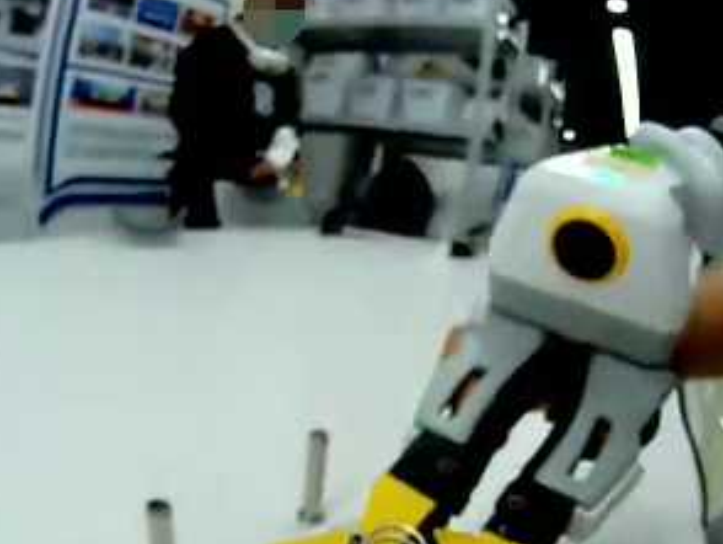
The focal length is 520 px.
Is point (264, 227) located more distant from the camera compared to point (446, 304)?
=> yes
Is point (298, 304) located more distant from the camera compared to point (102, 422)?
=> yes
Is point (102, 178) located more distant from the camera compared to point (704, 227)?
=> yes
